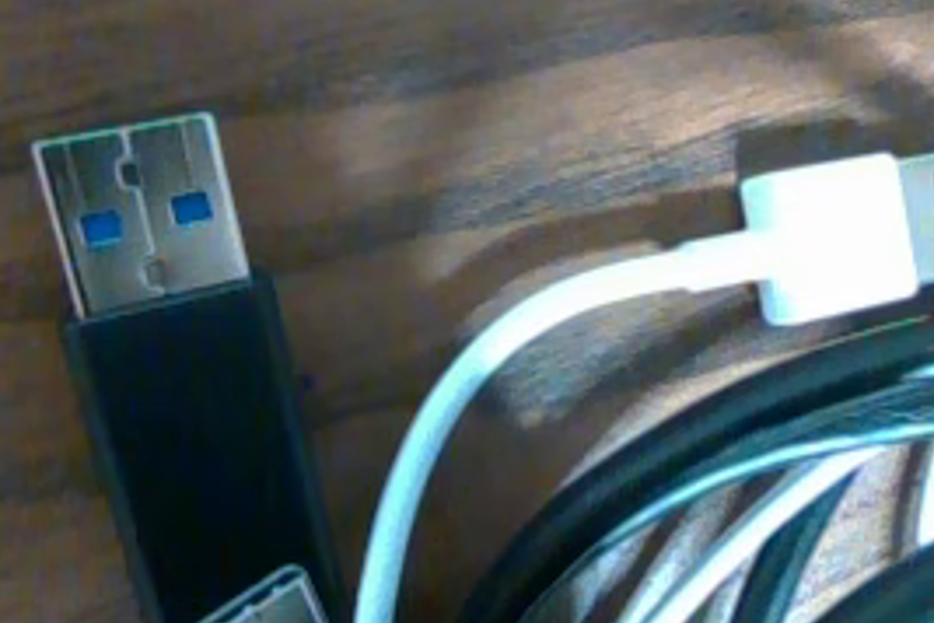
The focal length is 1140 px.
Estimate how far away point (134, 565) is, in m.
0.081
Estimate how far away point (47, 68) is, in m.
0.080
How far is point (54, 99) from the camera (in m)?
0.080
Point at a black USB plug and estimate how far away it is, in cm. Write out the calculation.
Pixel: (176, 337)
Endpoints: (119, 132), (242, 588)
Size in pixels = sqrt((242 - 119)**2 + (588 - 132)**2) = 472 px
Actual size ~ 3.4 cm
Depth = focal length * actual size / size in pixels = 1140 * 3.4 / 472 = 8.2 cm
